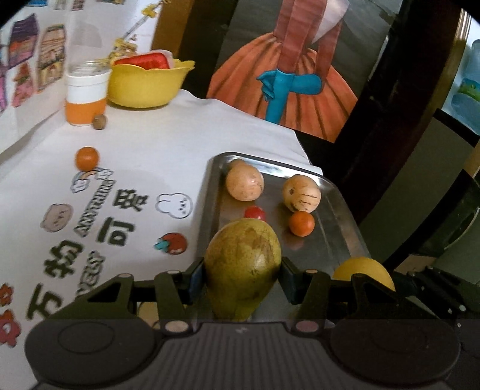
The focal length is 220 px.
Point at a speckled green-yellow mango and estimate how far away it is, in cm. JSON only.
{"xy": [244, 267], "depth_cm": 11.8}
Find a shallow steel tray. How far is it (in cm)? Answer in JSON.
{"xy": [339, 207], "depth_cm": 31.5}
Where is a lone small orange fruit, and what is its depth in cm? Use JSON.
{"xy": [87, 157], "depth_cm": 21.3}
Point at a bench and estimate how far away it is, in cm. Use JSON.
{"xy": [156, 156], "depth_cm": 29.2}
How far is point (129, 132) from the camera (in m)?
0.317
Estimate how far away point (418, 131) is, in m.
0.585
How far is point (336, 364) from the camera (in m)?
0.042
